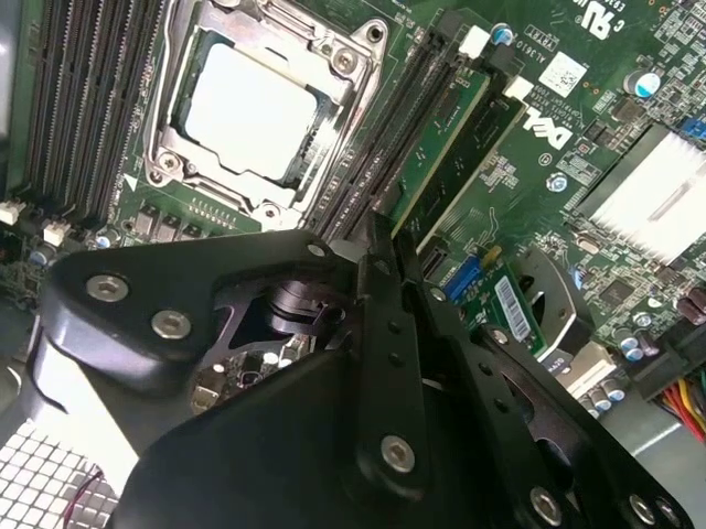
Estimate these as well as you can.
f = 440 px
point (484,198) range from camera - 0.186 m
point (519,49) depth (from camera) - 0.155 m
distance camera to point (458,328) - 0.116 m
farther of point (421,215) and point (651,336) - point (651,336)
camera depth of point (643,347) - 0.208 m
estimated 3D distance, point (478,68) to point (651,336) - 0.162 m
